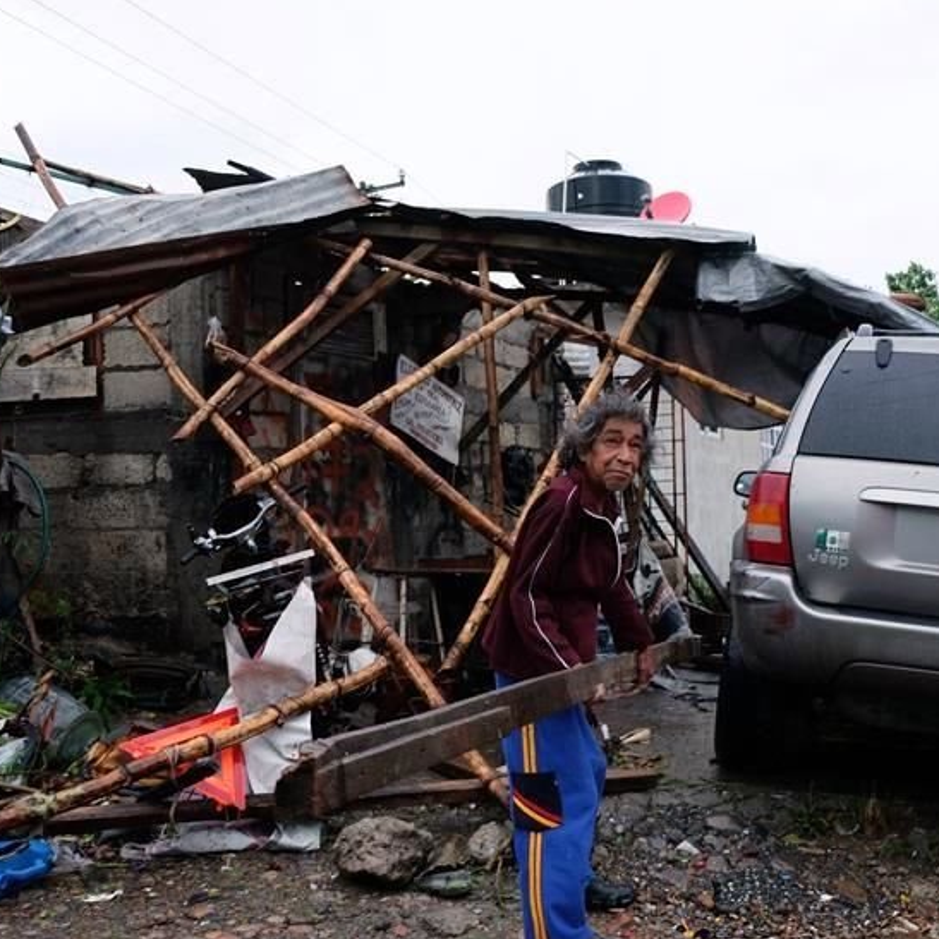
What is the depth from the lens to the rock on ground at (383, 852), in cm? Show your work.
Opposite edges: (332, 849), (434, 849)
Actual span parallel to the image plane ≈ 35.1 cm
Apparent span = 434 − 332 = 102 px
Focal length ≈ 1280 px
Depth = focal length × actual span / apparent span = 1280 × 35.1 / 102 = 440.5 cm
